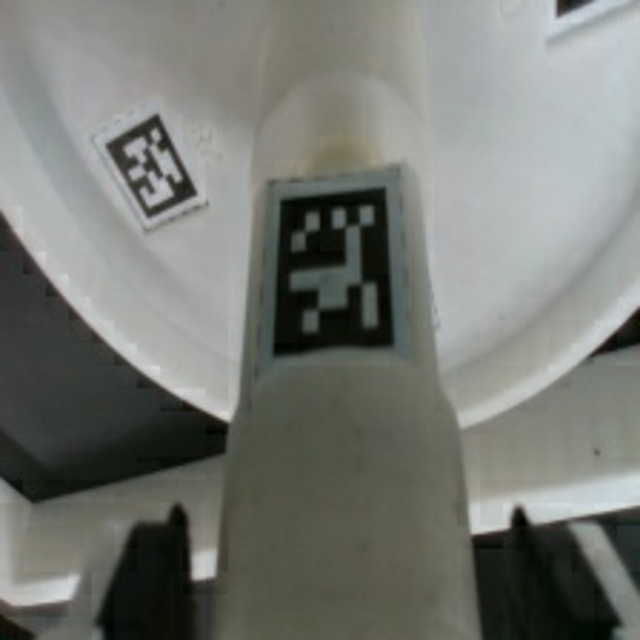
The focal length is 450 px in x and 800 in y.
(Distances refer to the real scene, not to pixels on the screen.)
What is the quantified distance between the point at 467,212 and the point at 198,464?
16.1 cm

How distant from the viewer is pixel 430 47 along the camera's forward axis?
0.121m

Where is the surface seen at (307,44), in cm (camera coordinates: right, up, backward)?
(-0.4, 3.8, -11.2)

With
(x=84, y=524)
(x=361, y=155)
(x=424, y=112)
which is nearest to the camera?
(x=361, y=155)

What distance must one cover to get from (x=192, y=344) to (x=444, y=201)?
10.6 centimetres

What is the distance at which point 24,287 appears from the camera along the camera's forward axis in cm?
18.1

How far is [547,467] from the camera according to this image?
0.604ft

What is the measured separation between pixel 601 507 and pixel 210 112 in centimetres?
17.1

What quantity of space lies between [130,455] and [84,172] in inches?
5.01

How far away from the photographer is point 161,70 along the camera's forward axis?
5.04 inches

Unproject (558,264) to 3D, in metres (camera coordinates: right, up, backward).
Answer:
(0.082, 0.010, -0.159)

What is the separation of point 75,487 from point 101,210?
0.158 meters

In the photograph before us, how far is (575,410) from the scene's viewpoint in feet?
0.606

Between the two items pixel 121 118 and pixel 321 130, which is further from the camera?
pixel 121 118

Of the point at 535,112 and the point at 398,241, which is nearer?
the point at 398,241

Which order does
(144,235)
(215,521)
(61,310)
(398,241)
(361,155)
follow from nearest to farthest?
1. (398,241)
2. (361,155)
3. (144,235)
4. (61,310)
5. (215,521)

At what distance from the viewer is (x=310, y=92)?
0.107 metres

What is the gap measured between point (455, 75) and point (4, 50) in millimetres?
125

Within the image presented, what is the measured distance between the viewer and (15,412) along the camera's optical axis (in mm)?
230

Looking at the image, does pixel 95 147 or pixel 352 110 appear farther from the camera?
pixel 95 147

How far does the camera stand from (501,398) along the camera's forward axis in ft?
0.598

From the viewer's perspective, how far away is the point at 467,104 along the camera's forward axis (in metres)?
0.129

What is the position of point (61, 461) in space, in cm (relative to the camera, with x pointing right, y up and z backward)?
(-14.8, -4.6, -25.6)
